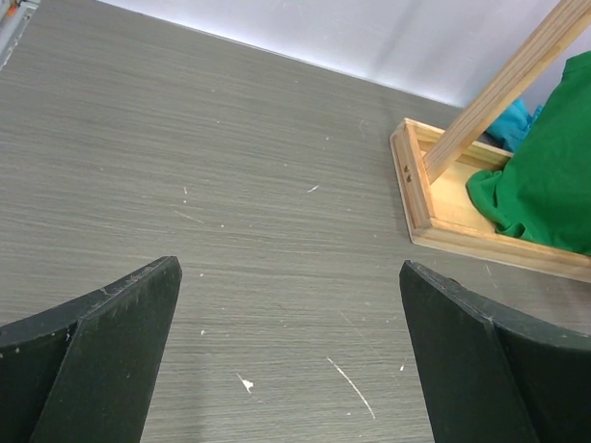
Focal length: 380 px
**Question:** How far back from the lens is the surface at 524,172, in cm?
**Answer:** 68.9 centimeters

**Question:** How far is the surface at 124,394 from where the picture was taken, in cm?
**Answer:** 10.1 centimeters

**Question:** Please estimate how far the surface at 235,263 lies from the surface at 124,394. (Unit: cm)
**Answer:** 34.5 centimeters

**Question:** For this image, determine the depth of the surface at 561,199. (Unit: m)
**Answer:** 0.630 meters

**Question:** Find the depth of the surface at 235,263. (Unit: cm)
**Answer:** 44.6 centimeters

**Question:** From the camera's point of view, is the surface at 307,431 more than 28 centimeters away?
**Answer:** Yes

